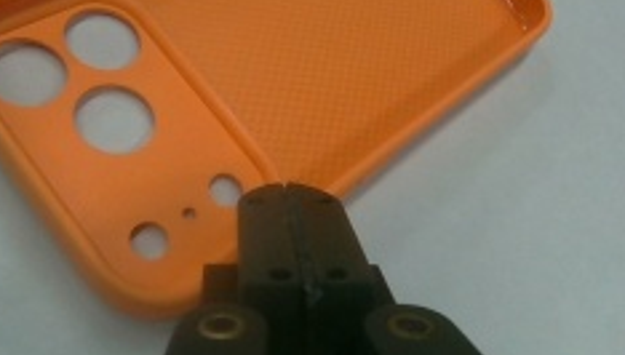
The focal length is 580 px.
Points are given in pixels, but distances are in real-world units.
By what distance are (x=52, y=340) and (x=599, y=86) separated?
0.576ft

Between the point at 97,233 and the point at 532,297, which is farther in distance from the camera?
the point at 532,297

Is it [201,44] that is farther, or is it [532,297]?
[532,297]

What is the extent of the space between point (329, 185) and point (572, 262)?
0.08 metres

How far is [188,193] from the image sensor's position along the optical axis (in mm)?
106

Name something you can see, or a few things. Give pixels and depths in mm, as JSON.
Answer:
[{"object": "case", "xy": [329, 49], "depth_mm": 148}]

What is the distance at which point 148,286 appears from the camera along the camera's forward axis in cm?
9.6

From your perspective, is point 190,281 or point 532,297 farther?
point 532,297

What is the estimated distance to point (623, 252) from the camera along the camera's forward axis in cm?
17.1

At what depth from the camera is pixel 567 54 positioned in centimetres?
19.5

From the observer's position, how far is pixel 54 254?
0.352 feet

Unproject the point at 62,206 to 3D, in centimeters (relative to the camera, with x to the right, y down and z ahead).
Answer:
(-4.4, 0.5, 9.8)

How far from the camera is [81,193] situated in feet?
0.32

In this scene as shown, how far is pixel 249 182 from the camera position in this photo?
115mm

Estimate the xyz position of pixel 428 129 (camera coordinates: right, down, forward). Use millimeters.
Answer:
(29, -12, 157)

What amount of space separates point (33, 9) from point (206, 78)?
38mm

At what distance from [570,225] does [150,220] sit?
118 mm

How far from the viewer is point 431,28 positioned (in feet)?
0.56
